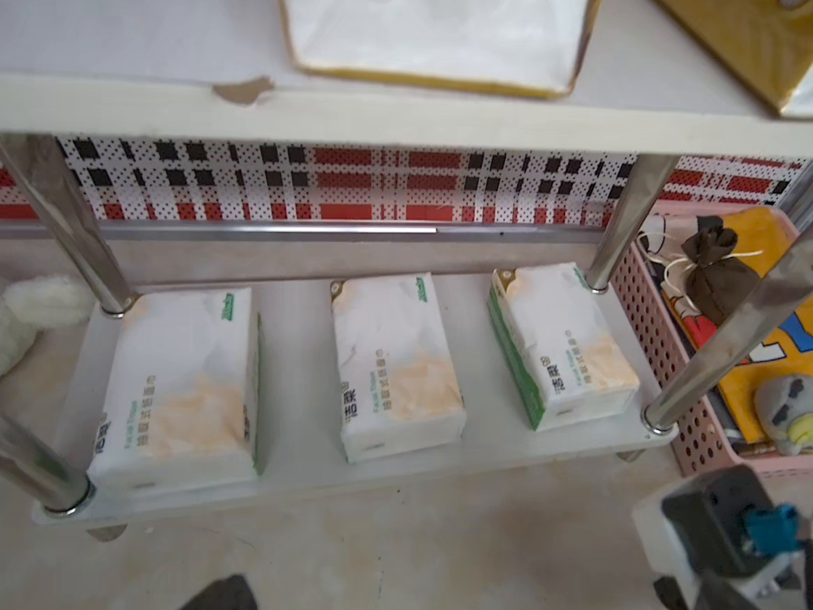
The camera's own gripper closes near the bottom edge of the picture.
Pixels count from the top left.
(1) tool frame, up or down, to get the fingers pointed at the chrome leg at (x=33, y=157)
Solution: up
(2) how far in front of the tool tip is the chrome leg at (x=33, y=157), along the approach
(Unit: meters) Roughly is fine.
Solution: 0.25 m
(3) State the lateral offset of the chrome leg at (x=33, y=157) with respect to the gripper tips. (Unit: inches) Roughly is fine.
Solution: left: 11 in
